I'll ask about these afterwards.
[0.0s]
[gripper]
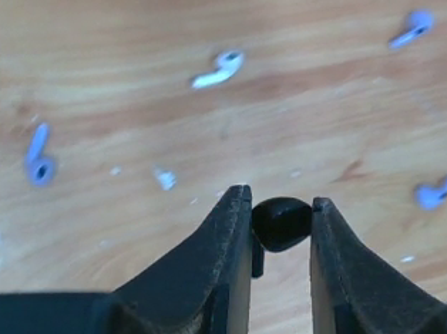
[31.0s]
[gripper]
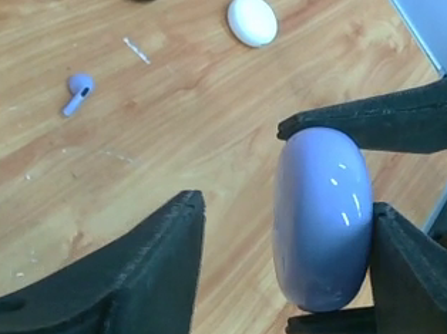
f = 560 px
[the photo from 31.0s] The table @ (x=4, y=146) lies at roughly 0.35 m from the camera.
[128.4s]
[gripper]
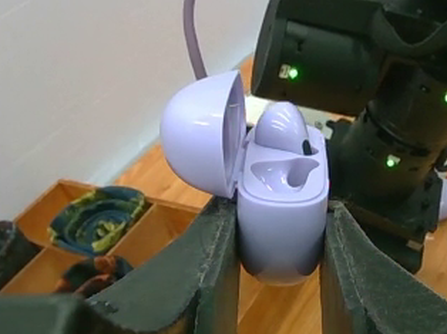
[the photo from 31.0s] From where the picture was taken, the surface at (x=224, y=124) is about 0.46 m away.
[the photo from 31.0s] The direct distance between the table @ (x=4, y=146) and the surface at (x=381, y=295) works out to 0.29 m.
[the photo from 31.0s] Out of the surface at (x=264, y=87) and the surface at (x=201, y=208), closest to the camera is the surface at (x=201, y=208).
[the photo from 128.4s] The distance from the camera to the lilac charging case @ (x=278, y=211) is 0.11 m.
